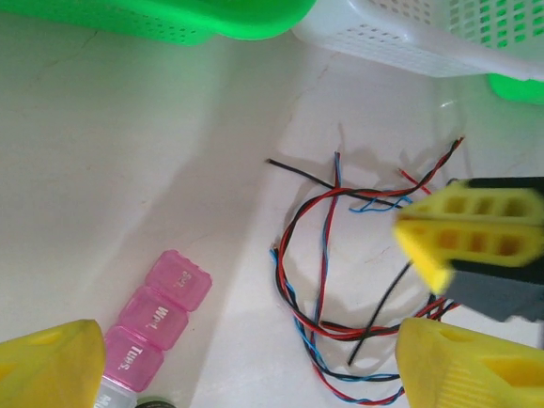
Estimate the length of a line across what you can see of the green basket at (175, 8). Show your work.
True size: about 18.4 cm
Opposite edges: (3, 10), (308, 10)
Apparent size = 308 - 3 = 305 px
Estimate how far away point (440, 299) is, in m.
0.363
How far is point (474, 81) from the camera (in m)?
0.432
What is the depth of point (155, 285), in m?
0.238
